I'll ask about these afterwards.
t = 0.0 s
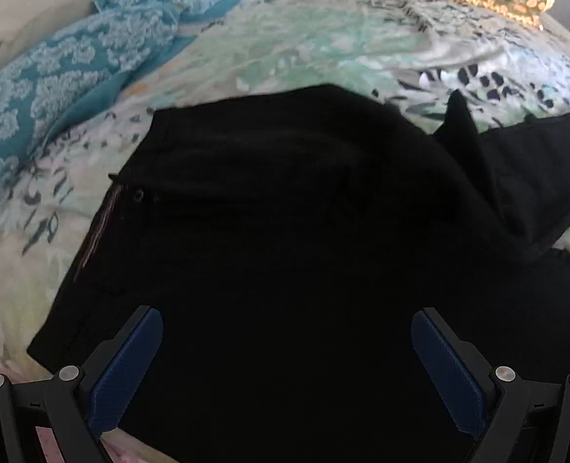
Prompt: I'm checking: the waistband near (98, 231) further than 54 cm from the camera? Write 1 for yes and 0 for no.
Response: 0

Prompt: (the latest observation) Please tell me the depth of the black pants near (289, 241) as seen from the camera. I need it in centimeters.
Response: Around 23.8 cm.

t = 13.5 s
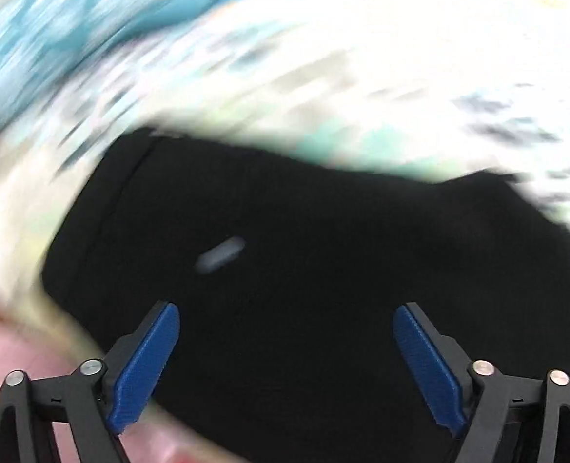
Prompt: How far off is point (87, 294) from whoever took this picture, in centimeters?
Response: Around 15.9 cm.

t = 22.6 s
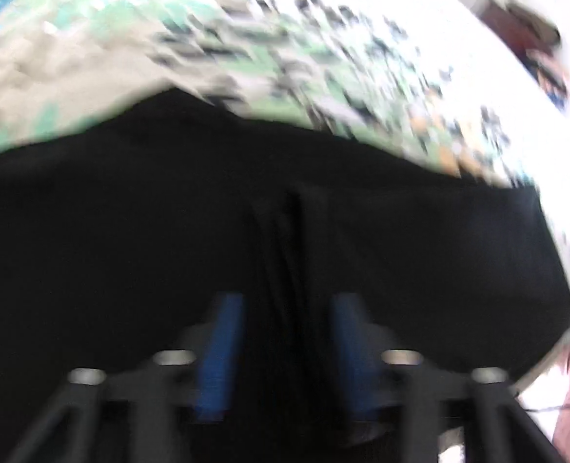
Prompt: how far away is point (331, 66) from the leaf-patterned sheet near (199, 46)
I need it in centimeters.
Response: Around 14.8 cm.

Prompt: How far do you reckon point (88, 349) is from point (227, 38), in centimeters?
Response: Around 32.6 cm.

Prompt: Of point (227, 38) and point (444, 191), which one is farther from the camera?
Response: Point (227, 38).

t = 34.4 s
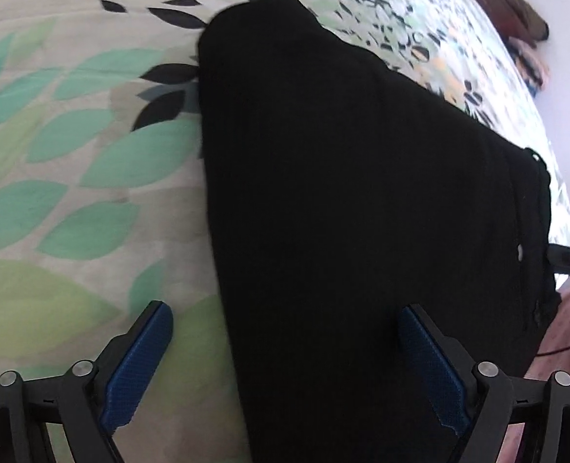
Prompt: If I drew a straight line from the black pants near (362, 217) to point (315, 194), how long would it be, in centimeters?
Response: Around 2.2 cm.

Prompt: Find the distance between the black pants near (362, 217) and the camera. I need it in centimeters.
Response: Around 12.0 cm.

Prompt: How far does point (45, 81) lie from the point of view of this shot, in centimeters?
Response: Around 10.2 cm.

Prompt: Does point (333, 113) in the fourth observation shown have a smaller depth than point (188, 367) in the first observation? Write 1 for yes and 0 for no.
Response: 1

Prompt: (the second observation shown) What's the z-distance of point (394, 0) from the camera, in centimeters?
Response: Around 39.5 cm.

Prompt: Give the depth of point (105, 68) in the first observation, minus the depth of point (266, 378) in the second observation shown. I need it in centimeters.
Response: 29.0 cm.

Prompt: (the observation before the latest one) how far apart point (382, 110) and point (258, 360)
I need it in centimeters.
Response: Around 26.4 cm.

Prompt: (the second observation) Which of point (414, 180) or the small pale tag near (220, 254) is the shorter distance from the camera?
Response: The small pale tag near (220, 254).

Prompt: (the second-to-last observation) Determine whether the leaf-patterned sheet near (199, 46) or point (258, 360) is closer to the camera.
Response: Point (258, 360).

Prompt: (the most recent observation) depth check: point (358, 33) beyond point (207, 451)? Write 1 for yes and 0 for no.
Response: 1

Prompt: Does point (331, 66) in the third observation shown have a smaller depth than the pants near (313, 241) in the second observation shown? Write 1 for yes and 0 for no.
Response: 0

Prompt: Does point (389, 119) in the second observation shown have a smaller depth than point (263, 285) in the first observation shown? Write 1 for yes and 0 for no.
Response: 0

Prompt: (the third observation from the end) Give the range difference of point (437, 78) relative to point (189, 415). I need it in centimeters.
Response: Around 15.6 cm.

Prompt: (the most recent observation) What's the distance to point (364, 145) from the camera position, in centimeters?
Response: Around 12.6 cm.

